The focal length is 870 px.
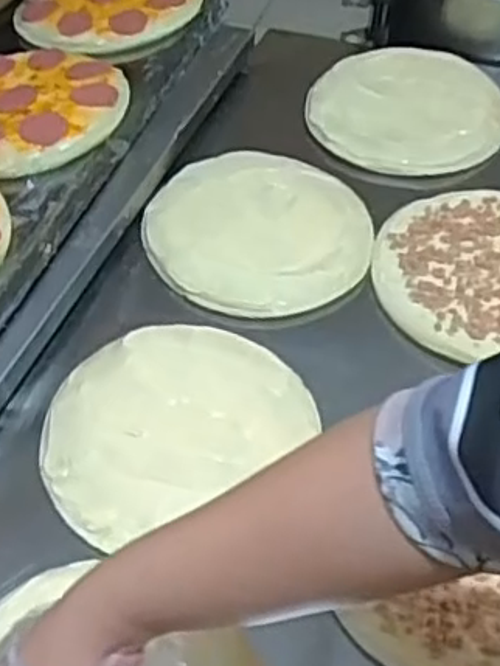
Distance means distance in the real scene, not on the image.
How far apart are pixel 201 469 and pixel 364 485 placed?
0.268m

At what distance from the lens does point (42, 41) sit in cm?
86.5

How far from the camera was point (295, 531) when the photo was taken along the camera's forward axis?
0.387 meters

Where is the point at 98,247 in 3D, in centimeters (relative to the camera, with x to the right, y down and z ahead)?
(-13.2, -7.5, 74.5)

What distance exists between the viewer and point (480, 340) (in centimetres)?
70.9

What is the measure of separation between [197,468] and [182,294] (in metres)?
0.176

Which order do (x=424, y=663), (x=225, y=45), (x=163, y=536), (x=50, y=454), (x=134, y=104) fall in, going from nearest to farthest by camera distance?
(x=163, y=536), (x=424, y=663), (x=50, y=454), (x=134, y=104), (x=225, y=45)

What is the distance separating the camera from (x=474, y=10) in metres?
0.942

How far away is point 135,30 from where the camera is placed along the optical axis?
87.4 centimetres

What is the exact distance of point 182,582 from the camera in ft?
1.302

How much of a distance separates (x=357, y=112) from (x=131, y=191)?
0.896 feet

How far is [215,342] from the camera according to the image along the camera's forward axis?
70.4 cm

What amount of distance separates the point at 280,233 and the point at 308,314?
8.9cm

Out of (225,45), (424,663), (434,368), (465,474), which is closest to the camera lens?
(465,474)

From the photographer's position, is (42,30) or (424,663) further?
(42,30)

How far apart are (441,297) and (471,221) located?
104 millimetres

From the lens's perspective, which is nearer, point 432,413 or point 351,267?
point 432,413

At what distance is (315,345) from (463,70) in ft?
1.358

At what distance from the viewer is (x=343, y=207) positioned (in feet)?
2.677

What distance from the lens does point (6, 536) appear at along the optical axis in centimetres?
60.7

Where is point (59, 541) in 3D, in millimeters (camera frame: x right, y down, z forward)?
(-131, 143, 598)

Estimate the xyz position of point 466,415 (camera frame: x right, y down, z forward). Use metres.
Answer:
(0.082, 0.031, 0.345)

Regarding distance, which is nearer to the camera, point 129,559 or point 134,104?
point 129,559
